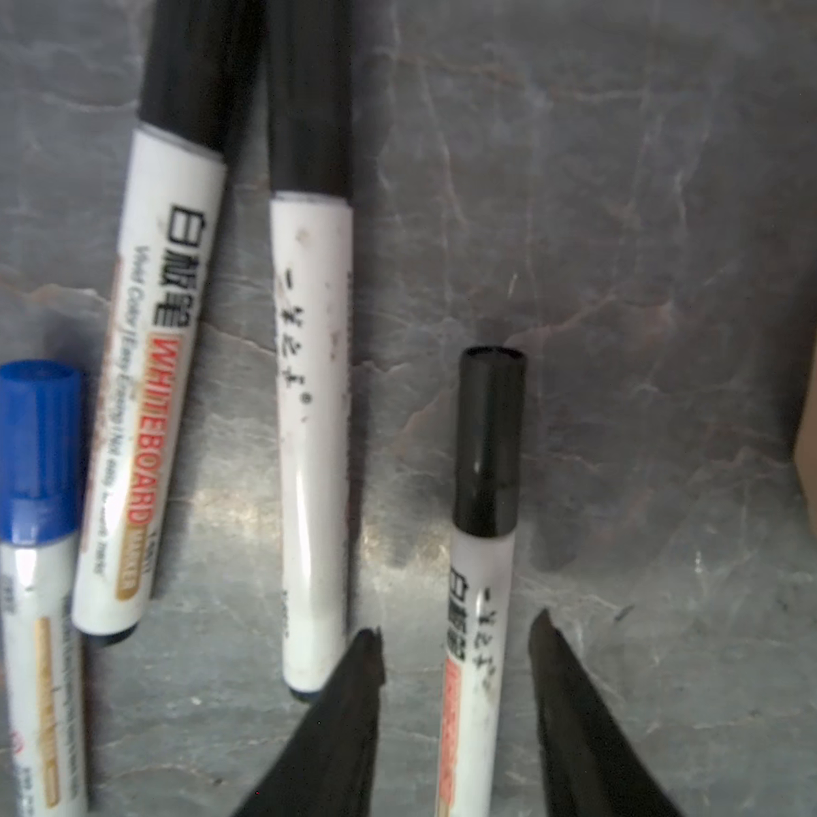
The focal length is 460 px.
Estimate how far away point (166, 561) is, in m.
0.110
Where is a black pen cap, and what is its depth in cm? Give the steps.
Position in the image: (198, 60)
Edge pixels: (146, 61), (237, 75)
Size in the image = √((237 − 146)² + (75 − 61)²) = 92 px
Real size ≈ 1.4 cm
Depth = focal length × real size / size in the image = 460 × 1.4 / 92 = 7.0 cm
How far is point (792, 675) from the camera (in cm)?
11.6
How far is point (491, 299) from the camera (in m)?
0.090
